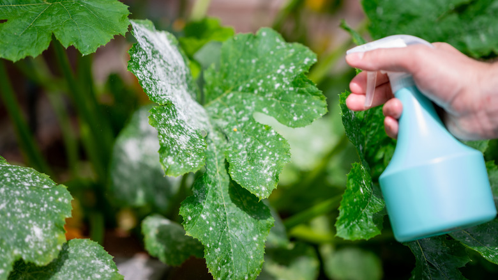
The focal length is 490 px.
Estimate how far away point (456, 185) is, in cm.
43.7
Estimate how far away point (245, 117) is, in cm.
62.3
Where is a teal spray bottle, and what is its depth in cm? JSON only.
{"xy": [427, 163], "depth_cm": 44.4}
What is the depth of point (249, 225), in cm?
56.5
